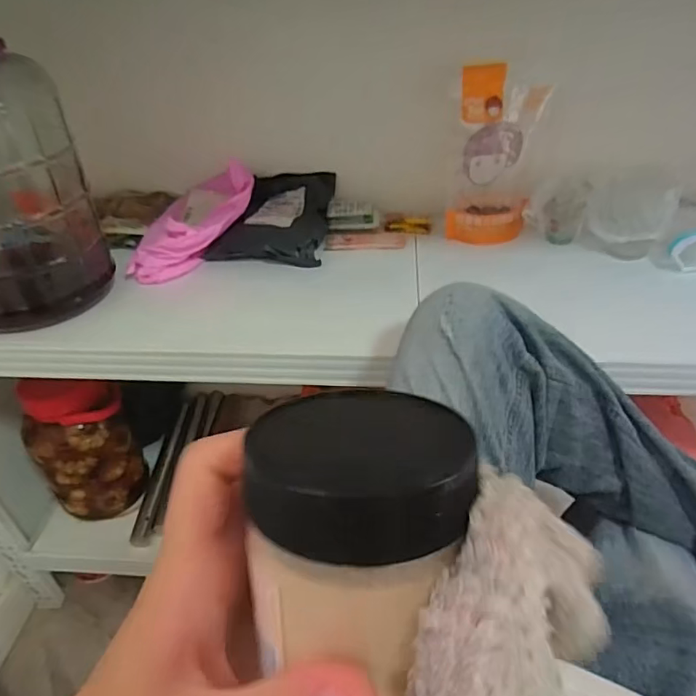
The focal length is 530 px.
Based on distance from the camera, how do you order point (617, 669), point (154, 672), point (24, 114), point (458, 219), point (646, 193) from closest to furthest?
point (154, 672) → point (617, 669) → point (24, 114) → point (646, 193) → point (458, 219)

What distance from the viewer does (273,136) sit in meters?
1.199

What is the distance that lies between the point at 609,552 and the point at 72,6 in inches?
44.04

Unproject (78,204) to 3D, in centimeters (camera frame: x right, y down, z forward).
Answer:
(-34.5, -18.3, 68.6)

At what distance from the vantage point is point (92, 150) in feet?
3.453

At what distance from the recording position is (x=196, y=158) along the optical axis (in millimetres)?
1175

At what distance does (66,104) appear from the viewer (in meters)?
0.978

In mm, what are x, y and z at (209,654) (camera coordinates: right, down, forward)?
(-38, 85, 144)

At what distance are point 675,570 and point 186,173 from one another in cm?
112.9

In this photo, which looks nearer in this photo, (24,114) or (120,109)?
(24,114)

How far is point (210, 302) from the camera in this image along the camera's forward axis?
2.595ft

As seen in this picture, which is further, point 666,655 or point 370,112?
point 370,112

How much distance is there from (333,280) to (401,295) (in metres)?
0.105

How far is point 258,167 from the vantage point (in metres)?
1.235

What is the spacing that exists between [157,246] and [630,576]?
2.300ft

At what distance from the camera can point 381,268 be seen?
2.622ft

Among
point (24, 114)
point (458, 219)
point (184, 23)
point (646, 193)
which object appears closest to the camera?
point (24, 114)

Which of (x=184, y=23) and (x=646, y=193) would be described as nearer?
(x=646, y=193)

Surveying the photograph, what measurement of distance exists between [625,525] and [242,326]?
0.559m

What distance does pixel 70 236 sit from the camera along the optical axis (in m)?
0.686

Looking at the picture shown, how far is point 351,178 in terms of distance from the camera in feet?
4.109

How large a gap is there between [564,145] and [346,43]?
0.487 m

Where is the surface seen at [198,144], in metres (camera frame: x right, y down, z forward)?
(-0.323, -0.439, 1.161)
